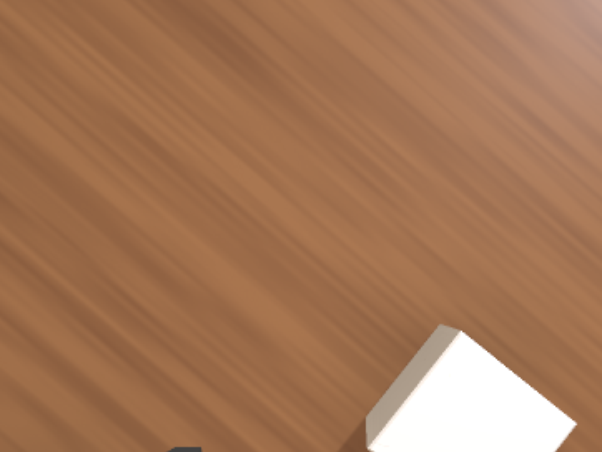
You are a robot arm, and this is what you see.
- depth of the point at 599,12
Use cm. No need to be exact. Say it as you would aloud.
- Nineteen centimetres.
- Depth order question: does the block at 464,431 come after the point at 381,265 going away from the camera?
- No.
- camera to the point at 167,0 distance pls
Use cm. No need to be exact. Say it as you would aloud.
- Twenty centimetres.
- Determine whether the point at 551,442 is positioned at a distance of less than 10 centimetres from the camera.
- No.
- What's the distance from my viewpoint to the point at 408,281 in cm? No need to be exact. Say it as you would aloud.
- Eighteen centimetres.
